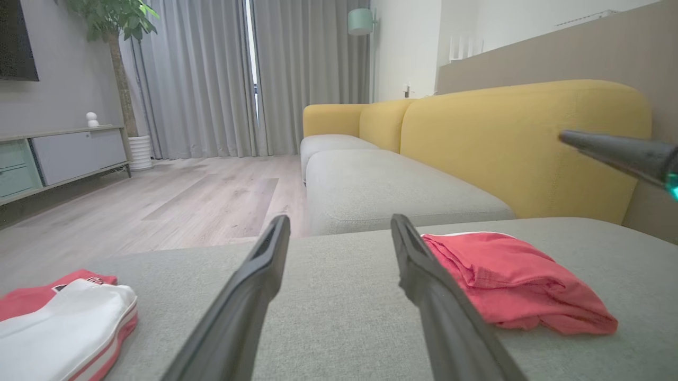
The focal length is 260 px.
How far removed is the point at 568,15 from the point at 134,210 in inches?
100.80

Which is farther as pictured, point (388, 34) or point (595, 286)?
point (388, 34)

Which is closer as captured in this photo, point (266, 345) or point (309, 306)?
point (266, 345)

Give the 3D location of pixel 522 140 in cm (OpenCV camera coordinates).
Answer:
(52.7, -17.9, 73.6)

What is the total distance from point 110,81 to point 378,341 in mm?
3722

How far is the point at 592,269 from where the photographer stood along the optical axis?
0.342 m

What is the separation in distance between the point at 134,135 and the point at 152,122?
647 mm

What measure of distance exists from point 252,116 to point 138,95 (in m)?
1.393

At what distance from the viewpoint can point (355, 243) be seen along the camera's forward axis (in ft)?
1.410

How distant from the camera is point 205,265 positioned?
0.376 metres

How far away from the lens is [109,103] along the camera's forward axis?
262.1 cm

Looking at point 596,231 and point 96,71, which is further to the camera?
point 96,71

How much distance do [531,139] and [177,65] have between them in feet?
12.463

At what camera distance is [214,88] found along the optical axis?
3248 mm

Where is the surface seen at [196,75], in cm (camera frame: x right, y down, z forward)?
(-178.1, -158.9, 317.4)

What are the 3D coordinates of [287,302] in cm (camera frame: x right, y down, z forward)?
(-5.8, 11.3, 29.1)

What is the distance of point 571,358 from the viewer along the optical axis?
0.219 meters

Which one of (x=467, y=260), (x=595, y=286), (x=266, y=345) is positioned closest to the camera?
(x=266, y=345)

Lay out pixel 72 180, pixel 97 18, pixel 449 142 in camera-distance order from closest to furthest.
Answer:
pixel 449 142 → pixel 72 180 → pixel 97 18

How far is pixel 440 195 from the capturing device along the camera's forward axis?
0.738 m

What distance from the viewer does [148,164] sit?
2763 mm

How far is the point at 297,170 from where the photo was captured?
269.3cm

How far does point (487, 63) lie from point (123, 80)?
10.644ft
